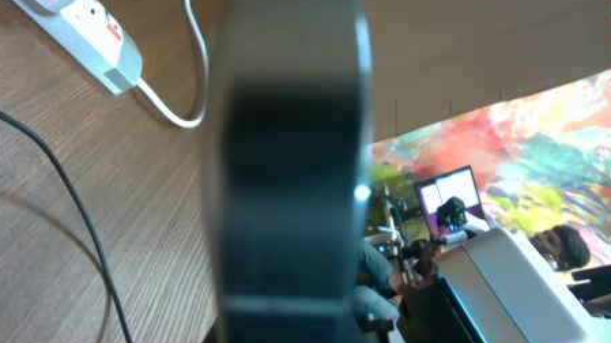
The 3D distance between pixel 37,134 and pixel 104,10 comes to 14.9 cm.
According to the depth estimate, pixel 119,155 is 39.3 cm from the camera.
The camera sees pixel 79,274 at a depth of 31.4 cm.
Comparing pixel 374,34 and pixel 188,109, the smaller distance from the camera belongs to pixel 188,109.
